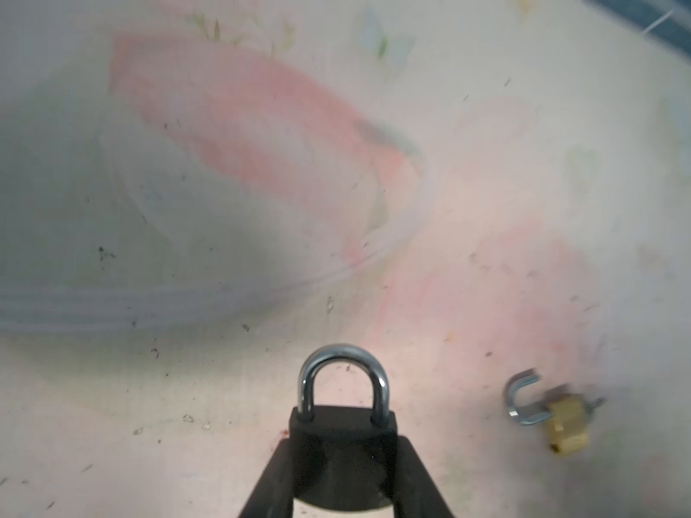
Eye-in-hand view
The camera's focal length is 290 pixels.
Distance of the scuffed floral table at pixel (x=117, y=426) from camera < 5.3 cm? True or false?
false
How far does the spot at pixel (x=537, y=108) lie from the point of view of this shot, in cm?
25.0
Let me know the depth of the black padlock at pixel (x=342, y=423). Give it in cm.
8.5
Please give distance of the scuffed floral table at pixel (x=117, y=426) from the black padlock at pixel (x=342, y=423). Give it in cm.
11.5
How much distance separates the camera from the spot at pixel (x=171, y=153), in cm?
15.4
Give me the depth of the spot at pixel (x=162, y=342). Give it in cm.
13.8
